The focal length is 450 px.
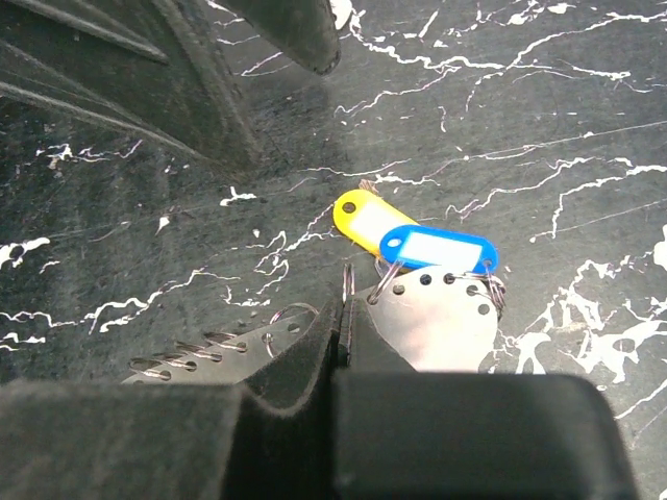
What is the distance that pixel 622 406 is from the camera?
17.5 cm

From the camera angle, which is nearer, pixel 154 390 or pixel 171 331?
pixel 154 390

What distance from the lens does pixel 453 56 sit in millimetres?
217

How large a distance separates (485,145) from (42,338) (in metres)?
0.214

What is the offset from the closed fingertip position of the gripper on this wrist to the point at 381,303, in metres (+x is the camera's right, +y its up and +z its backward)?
(0.014, 0.000, -0.011)

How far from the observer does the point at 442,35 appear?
22.0cm

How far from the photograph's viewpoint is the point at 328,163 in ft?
0.688

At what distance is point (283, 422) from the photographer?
0.044 meters

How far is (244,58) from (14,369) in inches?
6.82

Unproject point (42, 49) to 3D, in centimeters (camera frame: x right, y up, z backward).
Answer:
(-6.6, 4.6, -10.8)

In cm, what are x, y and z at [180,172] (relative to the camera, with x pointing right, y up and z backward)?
(-7.0, 3.6, -21.5)

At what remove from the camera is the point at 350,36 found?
0.224 meters

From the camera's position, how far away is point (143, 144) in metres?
0.220

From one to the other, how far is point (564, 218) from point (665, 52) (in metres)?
0.103

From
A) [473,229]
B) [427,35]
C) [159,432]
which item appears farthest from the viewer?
[427,35]

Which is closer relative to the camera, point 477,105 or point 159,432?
point 159,432

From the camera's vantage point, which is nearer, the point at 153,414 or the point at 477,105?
the point at 153,414

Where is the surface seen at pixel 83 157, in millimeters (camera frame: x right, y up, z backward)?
(-117, 43, -221)

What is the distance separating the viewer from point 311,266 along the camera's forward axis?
19.9 cm

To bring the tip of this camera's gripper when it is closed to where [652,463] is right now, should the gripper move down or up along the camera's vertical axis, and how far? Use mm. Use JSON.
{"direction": "down", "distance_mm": 66}

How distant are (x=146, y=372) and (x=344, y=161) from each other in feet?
0.407

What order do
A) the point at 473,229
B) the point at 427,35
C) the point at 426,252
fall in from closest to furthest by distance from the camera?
the point at 426,252, the point at 473,229, the point at 427,35

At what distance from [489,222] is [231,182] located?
11.8cm

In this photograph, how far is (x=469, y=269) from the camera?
16.7 cm

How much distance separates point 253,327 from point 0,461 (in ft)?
0.542

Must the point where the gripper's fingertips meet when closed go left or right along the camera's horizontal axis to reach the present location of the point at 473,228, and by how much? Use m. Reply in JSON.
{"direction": "right", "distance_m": 0.059}

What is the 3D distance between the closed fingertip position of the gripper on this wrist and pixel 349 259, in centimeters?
5.2
